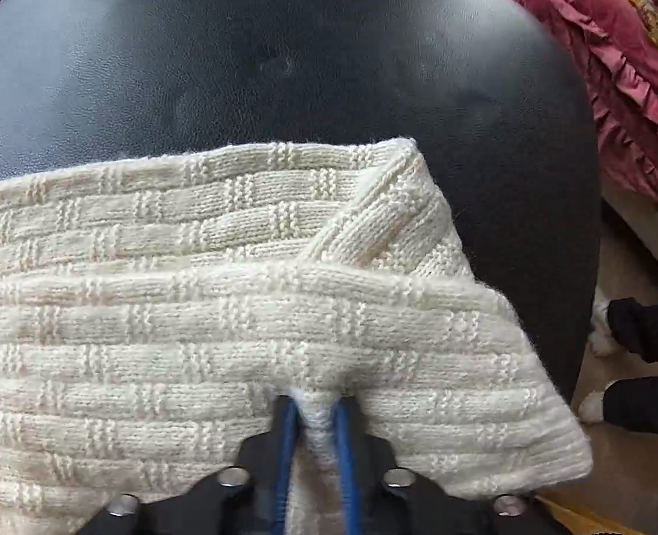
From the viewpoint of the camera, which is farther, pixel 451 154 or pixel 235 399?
pixel 451 154

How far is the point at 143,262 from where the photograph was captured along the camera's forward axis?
0.566ft

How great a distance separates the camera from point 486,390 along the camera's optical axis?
16.0cm

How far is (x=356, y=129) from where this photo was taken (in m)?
0.217

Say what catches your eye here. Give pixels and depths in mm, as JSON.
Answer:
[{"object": "black counter", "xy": [254, 46], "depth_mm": 218}, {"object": "cream sweater", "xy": [173, 334], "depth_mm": 155}]

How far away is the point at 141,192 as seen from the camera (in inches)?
7.09

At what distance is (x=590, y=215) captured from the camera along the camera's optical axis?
249 millimetres

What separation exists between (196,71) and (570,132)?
317mm

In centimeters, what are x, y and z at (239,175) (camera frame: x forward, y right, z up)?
(19.2, -4.9, 5.1)

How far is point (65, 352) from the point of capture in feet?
0.476

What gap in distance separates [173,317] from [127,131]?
0.415ft

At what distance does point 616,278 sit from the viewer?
2.917 feet

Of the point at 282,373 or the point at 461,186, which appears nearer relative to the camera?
the point at 282,373

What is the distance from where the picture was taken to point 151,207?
18.0 cm

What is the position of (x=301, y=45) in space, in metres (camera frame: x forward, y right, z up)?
(0.225, -0.017, 0.161)

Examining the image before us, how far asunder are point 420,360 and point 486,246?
0.334 ft

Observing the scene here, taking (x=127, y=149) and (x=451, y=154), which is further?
(x=451, y=154)

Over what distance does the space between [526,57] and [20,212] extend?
17.31 inches
